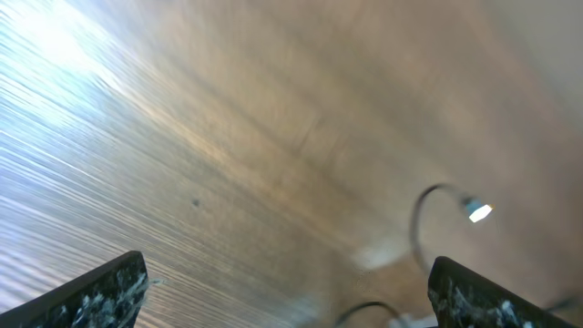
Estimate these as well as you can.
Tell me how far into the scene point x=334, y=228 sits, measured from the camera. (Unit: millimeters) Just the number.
290
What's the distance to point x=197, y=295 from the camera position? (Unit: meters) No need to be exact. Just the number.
0.23
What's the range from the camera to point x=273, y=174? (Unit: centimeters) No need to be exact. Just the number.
27
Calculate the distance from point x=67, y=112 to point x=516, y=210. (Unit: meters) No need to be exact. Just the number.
0.53
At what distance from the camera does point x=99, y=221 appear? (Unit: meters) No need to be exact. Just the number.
0.21
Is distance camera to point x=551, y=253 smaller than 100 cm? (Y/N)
Y.
